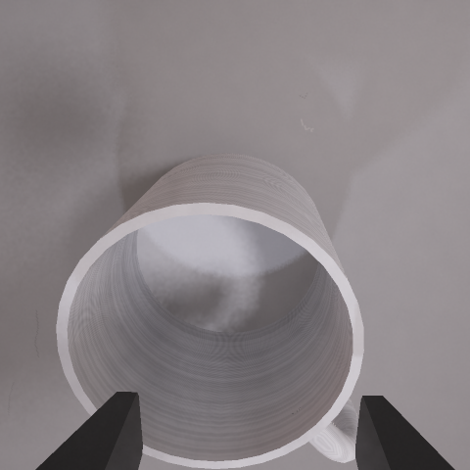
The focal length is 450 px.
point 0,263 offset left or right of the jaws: left by 11 centimeters
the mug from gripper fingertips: 10 centimeters
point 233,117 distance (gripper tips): 12 centimeters
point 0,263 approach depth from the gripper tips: 10 centimeters
